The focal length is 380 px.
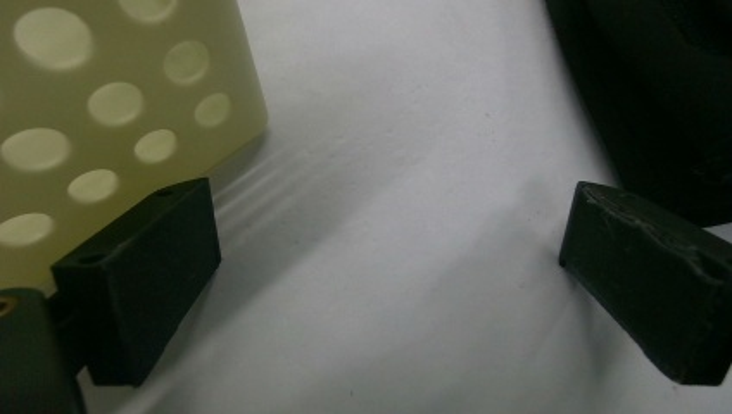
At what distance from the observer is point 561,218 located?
10.4cm

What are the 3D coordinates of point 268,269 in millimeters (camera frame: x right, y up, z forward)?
(-25, -16, 95)

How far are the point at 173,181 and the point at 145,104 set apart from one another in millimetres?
23

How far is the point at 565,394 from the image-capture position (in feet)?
0.280

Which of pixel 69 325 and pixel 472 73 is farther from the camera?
pixel 472 73

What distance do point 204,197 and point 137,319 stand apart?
0.029 m

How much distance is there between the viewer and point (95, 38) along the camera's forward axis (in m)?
0.061

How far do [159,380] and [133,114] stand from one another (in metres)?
0.059

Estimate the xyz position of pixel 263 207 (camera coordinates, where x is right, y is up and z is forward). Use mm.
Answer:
(-28, 0, 102)

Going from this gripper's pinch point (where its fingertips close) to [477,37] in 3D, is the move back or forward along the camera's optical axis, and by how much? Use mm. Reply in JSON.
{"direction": "forward", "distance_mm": 20}

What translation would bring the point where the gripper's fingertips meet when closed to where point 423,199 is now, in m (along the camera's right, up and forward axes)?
(0.006, 0.004, -0.007)

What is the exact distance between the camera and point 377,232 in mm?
101

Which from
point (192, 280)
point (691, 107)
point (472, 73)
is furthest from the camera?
point (472, 73)

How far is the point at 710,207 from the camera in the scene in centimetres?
9.4

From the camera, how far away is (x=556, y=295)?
95 millimetres

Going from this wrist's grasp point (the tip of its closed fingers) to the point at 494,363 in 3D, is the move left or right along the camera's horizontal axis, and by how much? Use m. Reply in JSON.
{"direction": "right", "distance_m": 0.020}

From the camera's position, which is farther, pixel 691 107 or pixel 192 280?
pixel 691 107

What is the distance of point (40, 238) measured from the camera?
7.1cm

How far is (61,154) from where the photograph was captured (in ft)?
0.226

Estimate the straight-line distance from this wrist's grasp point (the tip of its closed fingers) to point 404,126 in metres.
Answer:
0.027

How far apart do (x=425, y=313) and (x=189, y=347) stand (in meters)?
0.057

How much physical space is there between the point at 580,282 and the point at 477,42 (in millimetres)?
88

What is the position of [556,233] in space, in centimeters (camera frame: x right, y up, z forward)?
(5.2, -0.7, 10.2)

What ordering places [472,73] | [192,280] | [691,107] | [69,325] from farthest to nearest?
[472,73]
[691,107]
[192,280]
[69,325]

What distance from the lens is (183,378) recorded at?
84mm

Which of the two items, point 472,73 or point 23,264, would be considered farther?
point 472,73
